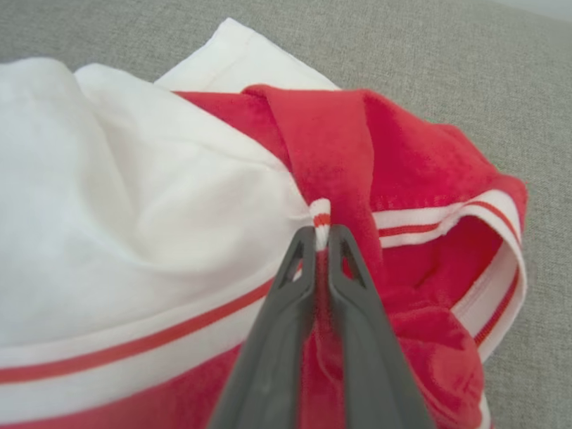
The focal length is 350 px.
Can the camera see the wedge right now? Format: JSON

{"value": false}

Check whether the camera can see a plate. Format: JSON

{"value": false}

Guess how far pixel (500, 166) is from the lens. I need it in cm. Format: JSON

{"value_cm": 16.3}

